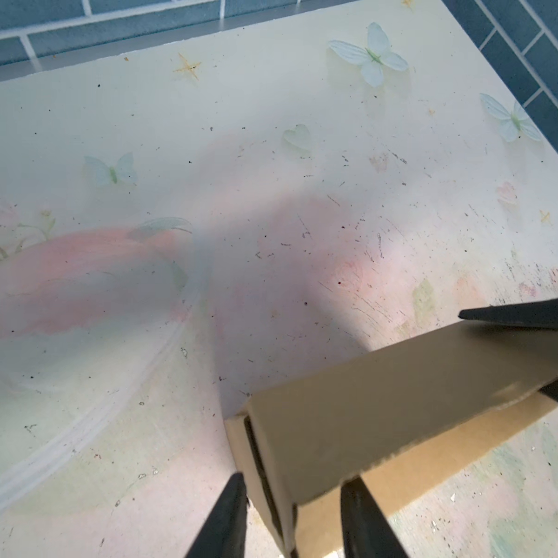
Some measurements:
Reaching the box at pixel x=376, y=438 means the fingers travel 2.6 cm to the right, 1.3 cm up and 0.4 cm forward.
